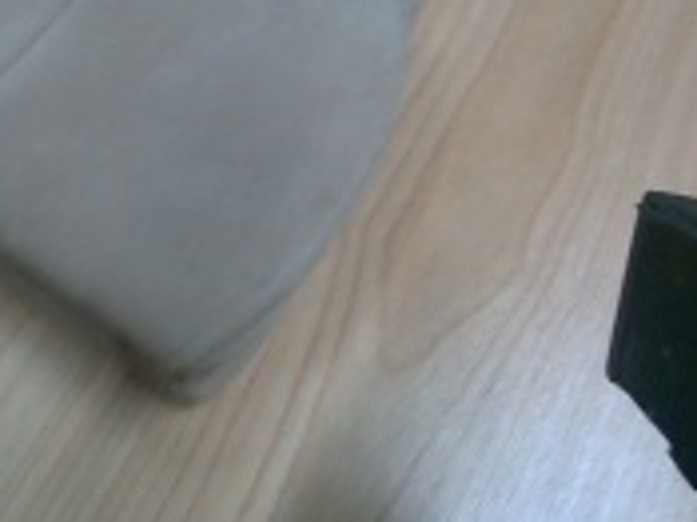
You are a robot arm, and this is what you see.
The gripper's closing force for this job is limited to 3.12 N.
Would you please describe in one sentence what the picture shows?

A blurry close view shows part of a soft-looking grey item on a light wood-grain surface, with a black angular shape at the right edge.

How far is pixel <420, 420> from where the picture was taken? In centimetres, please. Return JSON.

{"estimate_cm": 14.2}

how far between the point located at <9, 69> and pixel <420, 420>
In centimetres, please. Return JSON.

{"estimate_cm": 8.6}

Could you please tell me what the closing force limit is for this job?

It is 3.12 N.

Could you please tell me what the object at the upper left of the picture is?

It is a grey, soft-looking item with a rounded corner, though exactly what it is isn't clear.

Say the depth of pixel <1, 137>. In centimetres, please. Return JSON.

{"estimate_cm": 12.8}

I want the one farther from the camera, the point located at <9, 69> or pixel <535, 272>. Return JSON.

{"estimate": "pixel <535, 272>"}

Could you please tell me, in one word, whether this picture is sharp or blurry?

Blurry

